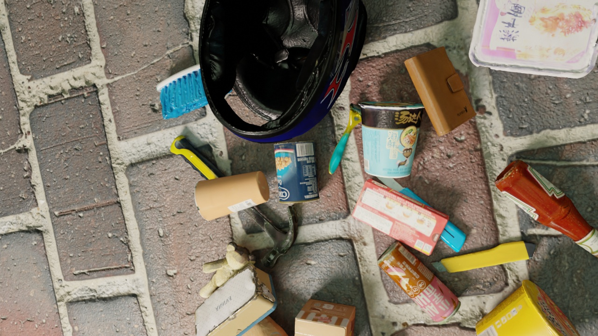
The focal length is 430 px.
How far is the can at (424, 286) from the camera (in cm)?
74.5
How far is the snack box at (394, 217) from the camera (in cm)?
75.1
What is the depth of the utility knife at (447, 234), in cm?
75.6
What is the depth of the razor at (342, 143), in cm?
78.0
